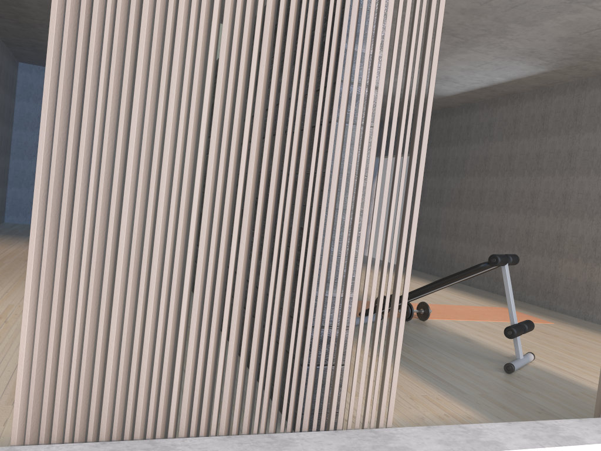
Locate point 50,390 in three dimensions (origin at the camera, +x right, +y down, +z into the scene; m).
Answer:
(-0.64, 0.42, 1.34)

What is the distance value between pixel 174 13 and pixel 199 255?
0.64 meters

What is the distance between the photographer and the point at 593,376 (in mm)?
3522

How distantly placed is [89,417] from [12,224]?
28.4ft

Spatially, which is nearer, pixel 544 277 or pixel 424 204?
pixel 544 277

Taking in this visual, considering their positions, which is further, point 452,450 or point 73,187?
point 452,450

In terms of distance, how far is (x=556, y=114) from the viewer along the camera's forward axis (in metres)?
6.46

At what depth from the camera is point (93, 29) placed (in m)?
1.30

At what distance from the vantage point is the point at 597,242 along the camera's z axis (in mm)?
5760

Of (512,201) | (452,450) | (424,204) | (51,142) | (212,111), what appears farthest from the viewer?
(424,204)

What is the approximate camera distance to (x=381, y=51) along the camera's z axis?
213 centimetres

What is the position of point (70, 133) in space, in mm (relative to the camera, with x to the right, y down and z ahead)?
(-574, -231, 1298)

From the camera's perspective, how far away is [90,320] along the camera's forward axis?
1352mm

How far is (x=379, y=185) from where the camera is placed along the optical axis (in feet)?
5.26

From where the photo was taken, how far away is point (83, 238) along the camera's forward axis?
135cm

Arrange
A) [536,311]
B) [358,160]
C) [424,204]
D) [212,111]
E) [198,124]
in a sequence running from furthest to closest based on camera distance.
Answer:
1. [424,204]
2. [536,311]
3. [212,111]
4. [358,160]
5. [198,124]

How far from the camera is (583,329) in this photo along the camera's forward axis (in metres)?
5.23

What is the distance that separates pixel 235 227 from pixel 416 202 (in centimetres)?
59

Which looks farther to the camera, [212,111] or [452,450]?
[212,111]

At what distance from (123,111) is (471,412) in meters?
2.19

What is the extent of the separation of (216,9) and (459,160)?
24.0 feet

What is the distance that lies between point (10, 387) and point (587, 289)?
225 inches

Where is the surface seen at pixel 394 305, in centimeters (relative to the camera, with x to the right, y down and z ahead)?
(30, 26, 166)
